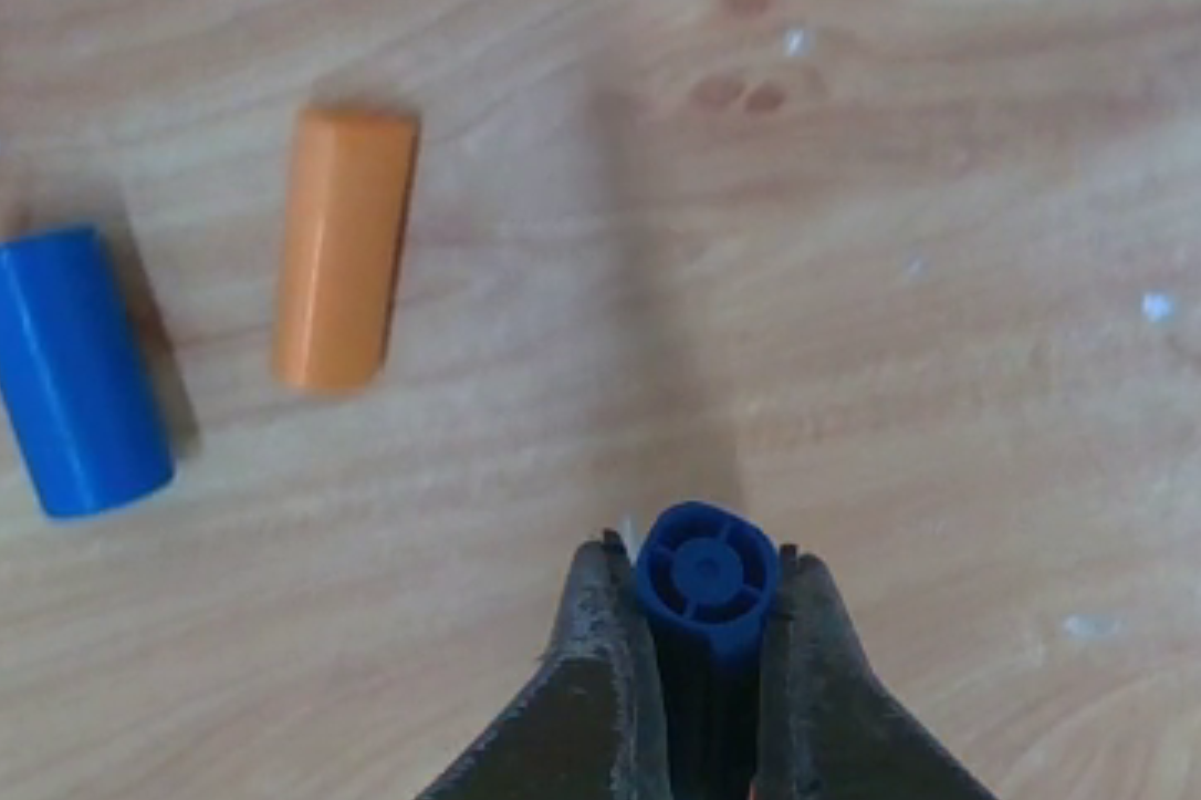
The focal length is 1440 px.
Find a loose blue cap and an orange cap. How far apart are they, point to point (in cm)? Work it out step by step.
Loose blue cap: at (64, 370), depth ≈ 15.5 cm
Orange cap: at (346, 243), depth ≈ 15.5 cm
Gap in the image plane ≈ 3.4 cm
Depth gap = 15.5 - 15.5 = 0.0 cm
Straight-line distance = √(gap in the image plane² + depth gap²) = √(3.4² + 0.0²) = 3.4 cm
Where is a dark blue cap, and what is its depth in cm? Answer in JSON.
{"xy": [705, 579], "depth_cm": 12.8}
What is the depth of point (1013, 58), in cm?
15.7
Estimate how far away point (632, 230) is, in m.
0.16
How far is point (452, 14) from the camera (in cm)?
15.7
